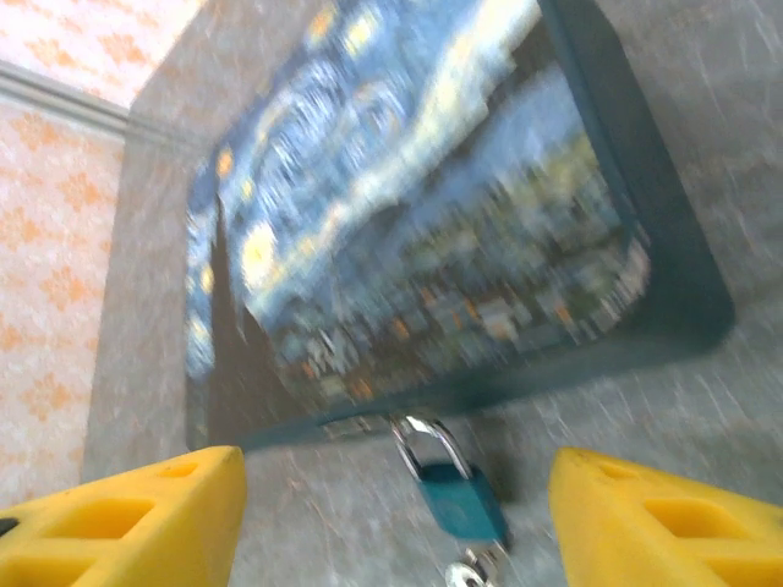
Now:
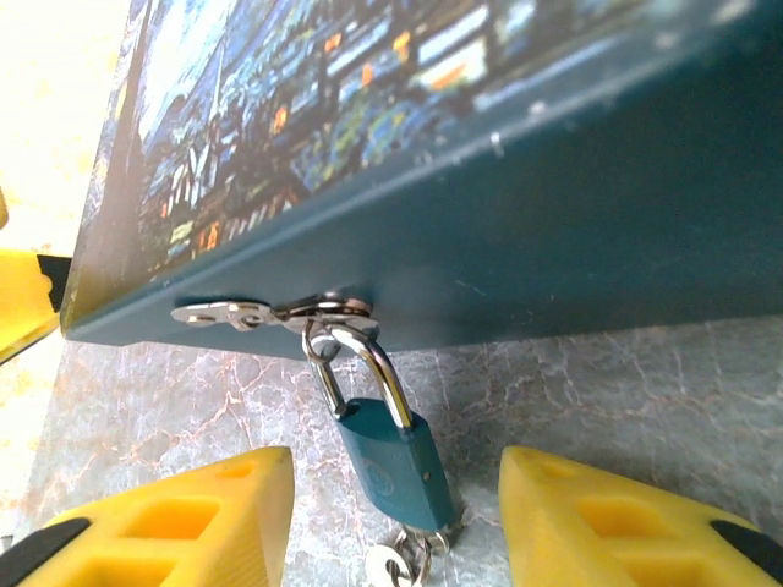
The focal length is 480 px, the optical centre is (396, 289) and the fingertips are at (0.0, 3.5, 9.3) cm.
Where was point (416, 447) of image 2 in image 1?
[478, 487]
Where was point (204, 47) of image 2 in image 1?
[314, 270]
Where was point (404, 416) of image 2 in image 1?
[467, 469]
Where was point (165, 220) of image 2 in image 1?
[314, 379]
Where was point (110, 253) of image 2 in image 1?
[247, 398]
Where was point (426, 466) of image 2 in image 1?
[485, 497]
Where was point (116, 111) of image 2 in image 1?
[204, 287]
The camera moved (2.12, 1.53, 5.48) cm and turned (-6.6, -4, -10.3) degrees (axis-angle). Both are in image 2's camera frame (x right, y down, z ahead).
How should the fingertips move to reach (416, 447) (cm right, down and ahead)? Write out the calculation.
Match in image 1: (478, 487)
Lens distortion: small
Without the rotation = (478, 487) rotated by (6.6, 4, 10.3) degrees = (478, 441)
Parallax in x = 478 − 416 = 62 px
Pixels from centre = 478 − 396 = 82 px
Depth = (focal length × move right − pixels from centre × move ahead) / parallax = (480 × 2.12 − 82 × 5.48) / 62 = (1017.6 − 449.36) / 62 = 568.24 / 62 = 9.2 cm
Right of the camera = (x − centre x) × depth / focal length = (416 − 396) × 9.2 / 480 = 0.4 cm
Down from the camera = (y − centre y) × depth / focal length = (447 − 289) × 9.2 / 480 = 3.0 cm
Offset = (right, down, depth) − fingertips = (0.4, 3.0, 9.2) − (0.0, 3.5, 9.3) = (0.4, -0.5, -0.1) cm
Is that point where the fingertips would close? yes
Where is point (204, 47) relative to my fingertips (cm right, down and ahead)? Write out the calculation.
Match in image 1: (314, 270)
Lens distortion: small
Without the rotation = (314, 270) rotated by (6.6, 4, 10.3) degrees = (357, 203)
Parallax in y = 203 − 47 = 156 px
Pixels from centre = 203 − 289 = -86 px
Depth = (focal length × move down − pixels from centre × move ahead) / parallax = (480 × 1.53 − (-86) × 5.48) / 156 = (734.4 − (-471.28)) / 156 = 1205.68 / 156 = 7.7 cm
Right of the camera = (x − centre x) × depth / focal length = (204 − 396) × 7.7 / 480 = -3.1 cm
Down from the camera = (y − centre y) × depth / focal length = (47 − 289) × 7.7 / 480 = -3.9 cm
Offset = (right, down, depth) − fingertips = (-3.1, -3.9, 7.7) − (0.0, 3.5, 9.3) = (-3.1, -7.4, -1.6) cm
Is that point where the fingertips would close? no
